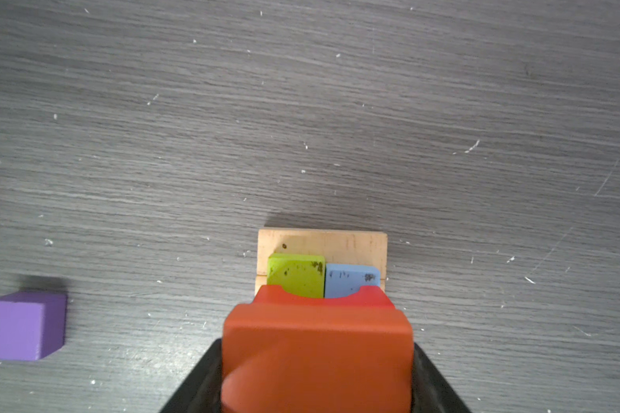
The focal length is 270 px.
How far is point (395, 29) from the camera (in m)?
0.17
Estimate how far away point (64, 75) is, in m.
0.16
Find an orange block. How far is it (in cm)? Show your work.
Position in the image: (316, 362)
Endpoints: (222, 351), (412, 360)
Size in pixels = sqrt((412 - 222)^2 + (360 - 351)^2) = 190 px
Real size: about 5.9 cm
Depth = focal length * real size / size in pixels = 270 * 5.9 / 190 = 8.4 cm
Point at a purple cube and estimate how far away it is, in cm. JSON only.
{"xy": [24, 316], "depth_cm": 14.6}
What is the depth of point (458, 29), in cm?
16.8
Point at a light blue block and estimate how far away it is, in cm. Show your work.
Position in the image: (345, 278)
Endpoints: (325, 280), (380, 283)
Size in pixels = sqrt((380 - 325)^2 + (283 - 280)^2) = 55 px
Real size: about 2.8 cm
Depth = focal length * real size / size in pixels = 270 * 2.8 / 55 = 13.7 cm
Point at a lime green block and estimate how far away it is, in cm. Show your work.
Position in the image: (298, 272)
Endpoints: (267, 273), (324, 277)
Size in pixels = sqrt((324 - 267)^2 + (277 - 273)^2) = 57 px
Real size: about 2.9 cm
Depth = focal length * real size / size in pixels = 270 * 2.9 / 57 = 13.7 cm
